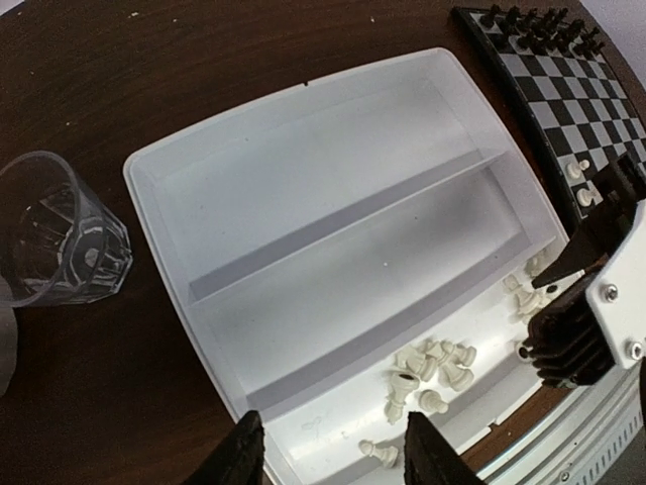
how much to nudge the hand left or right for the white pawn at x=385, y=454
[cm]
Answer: right by 3.4
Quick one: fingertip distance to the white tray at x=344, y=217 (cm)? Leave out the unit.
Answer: 16.6
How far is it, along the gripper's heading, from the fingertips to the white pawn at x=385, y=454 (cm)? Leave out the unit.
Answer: 6.3
